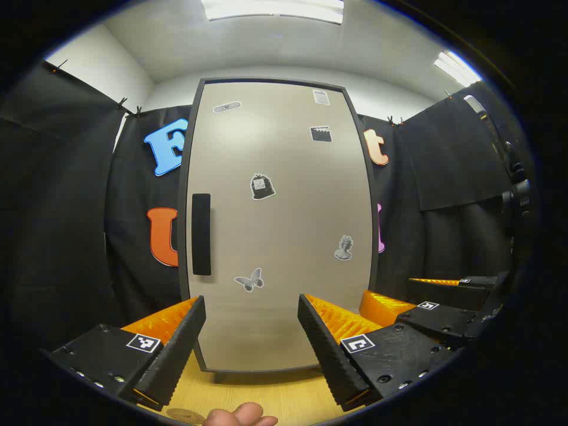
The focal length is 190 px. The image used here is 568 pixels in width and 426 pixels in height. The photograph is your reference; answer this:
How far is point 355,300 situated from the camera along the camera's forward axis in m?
0.323

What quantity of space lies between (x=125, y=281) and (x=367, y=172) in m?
1.091

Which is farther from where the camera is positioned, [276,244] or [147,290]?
[147,290]

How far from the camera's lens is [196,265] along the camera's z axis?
0.262 m

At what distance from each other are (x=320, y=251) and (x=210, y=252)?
0.185 m

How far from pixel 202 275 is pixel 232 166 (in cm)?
22.1

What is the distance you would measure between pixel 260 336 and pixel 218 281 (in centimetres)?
15.3

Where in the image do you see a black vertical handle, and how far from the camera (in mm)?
(200,234), 268 mm

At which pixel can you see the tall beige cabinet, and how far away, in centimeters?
(283, 225), 31.4 centimeters

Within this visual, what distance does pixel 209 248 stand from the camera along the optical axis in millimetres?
269

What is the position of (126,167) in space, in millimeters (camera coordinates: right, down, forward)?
(-758, -262, 666)

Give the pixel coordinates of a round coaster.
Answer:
(186, 415)

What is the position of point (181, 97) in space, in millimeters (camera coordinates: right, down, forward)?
(-782, -1088, 1098)

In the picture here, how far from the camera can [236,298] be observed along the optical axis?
288 millimetres

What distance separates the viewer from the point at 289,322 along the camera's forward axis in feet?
0.980

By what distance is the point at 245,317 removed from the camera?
0.287 meters

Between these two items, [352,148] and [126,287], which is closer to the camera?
[352,148]

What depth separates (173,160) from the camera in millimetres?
767

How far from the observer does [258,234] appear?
306mm

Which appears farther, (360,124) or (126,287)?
(126,287)
